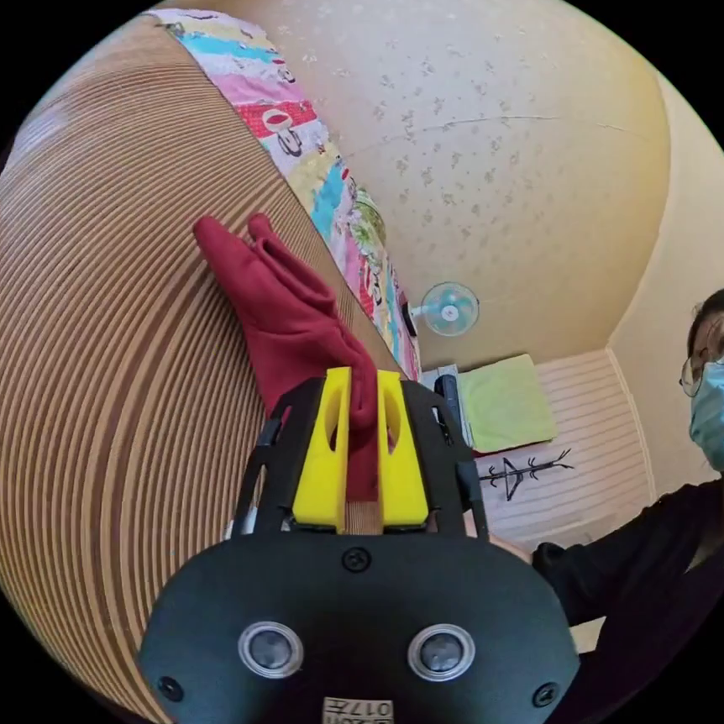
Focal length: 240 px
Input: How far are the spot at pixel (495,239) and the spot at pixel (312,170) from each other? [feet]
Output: 4.0 ft
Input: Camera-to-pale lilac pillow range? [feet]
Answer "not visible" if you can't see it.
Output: not visible
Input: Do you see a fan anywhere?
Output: yep
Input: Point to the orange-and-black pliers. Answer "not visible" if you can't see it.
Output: not visible
